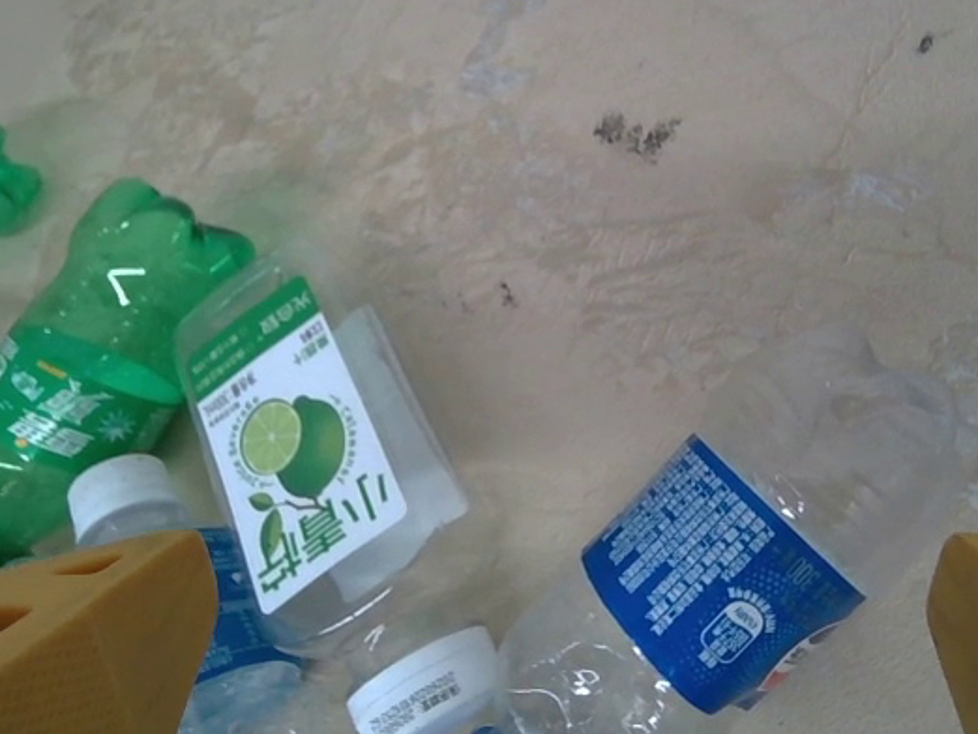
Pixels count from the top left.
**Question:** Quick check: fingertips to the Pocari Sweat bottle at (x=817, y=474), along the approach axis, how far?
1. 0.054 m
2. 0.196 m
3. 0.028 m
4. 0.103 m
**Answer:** 1

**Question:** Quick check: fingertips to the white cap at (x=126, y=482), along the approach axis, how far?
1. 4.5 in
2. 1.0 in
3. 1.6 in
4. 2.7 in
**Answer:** 1

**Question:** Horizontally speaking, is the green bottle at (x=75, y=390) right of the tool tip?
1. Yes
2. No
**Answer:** 2

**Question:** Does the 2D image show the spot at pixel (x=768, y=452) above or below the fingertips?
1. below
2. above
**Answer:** 2

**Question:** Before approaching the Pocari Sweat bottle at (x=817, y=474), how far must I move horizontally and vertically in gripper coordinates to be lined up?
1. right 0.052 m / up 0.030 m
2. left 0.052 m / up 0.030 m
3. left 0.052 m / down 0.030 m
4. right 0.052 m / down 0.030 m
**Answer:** 4

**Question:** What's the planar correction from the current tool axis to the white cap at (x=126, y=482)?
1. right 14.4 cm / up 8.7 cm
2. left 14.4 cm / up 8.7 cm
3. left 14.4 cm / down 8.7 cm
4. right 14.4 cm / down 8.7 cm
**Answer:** 3

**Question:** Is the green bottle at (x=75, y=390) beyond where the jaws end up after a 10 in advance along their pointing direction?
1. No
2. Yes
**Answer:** 1

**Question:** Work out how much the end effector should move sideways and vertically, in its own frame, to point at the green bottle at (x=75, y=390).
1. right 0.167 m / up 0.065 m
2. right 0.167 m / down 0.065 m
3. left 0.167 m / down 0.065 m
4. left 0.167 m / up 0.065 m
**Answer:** 3

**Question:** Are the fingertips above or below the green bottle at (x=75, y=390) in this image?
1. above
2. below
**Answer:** 2

